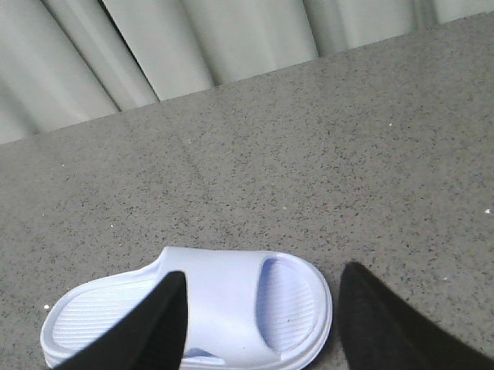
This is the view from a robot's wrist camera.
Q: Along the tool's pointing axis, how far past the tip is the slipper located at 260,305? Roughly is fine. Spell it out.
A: One hundred thirty-six millimetres.
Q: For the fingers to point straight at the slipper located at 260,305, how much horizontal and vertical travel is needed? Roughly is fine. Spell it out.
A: Left two millimetres / down one hundred six millimetres.
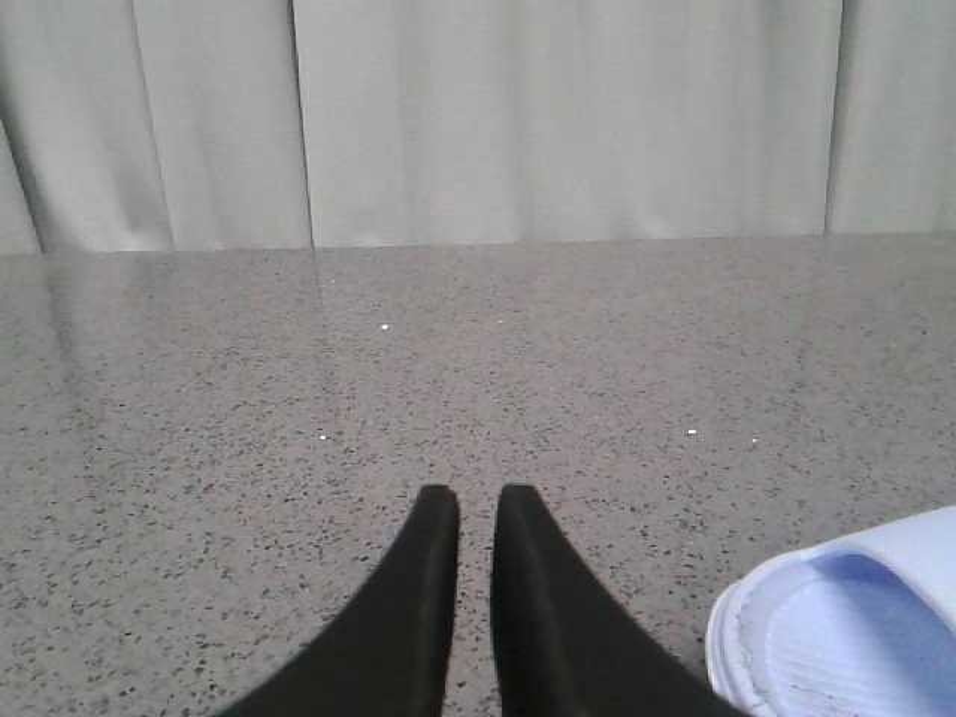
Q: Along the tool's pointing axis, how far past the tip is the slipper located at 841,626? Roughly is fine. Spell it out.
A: Sixty millimetres.
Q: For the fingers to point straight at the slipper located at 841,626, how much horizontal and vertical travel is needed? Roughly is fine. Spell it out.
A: Right ninety-nine millimetres / down seventy-three millimetres.
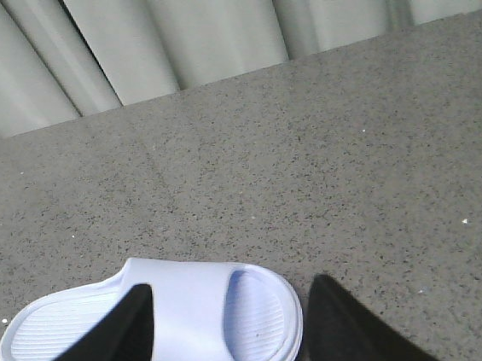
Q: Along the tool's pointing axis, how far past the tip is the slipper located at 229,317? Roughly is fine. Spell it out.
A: One hundred forty-one millimetres.
